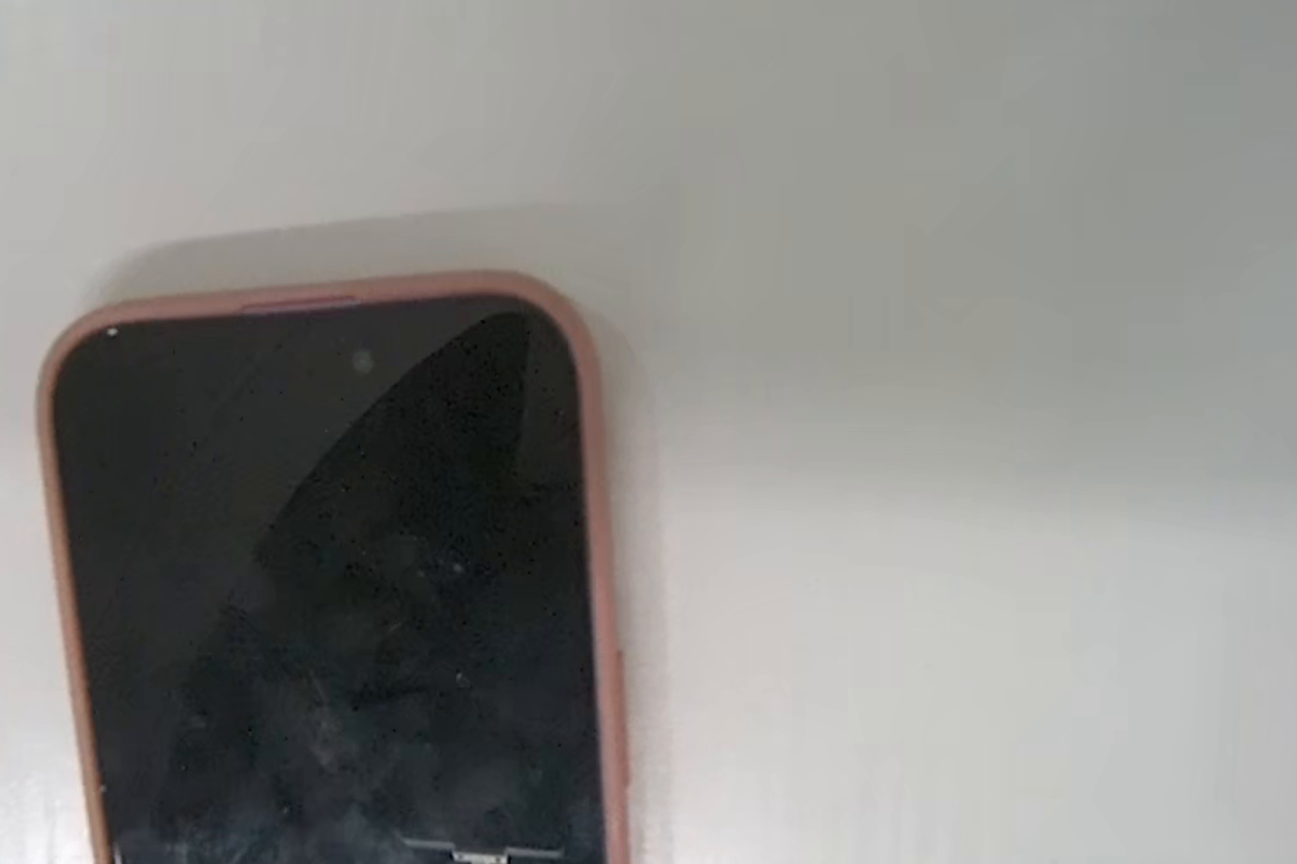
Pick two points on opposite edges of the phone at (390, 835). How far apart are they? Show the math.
Real size: about 7.3 cm
Edge pixels: (99, 860), (621, 816)
Apparent size = sqrt((621 - 99)^2 + (860 - 816)^2) = 524 px
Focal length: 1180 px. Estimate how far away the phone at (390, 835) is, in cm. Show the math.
Depth = focal length * real size / apparent size = 1180 * 7.3 / 524 = 16.4 cm
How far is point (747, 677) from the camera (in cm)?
16.6
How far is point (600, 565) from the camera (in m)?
0.15
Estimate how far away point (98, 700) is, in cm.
16.1
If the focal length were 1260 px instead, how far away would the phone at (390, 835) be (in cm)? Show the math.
Depth = focal length * real size / apparent size = 1260 * 7.3 / 524 = 17.6 cm
